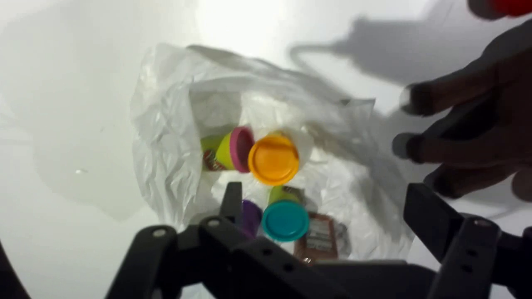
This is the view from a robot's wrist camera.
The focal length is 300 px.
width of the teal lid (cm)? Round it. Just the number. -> 5
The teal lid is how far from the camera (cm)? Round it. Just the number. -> 33
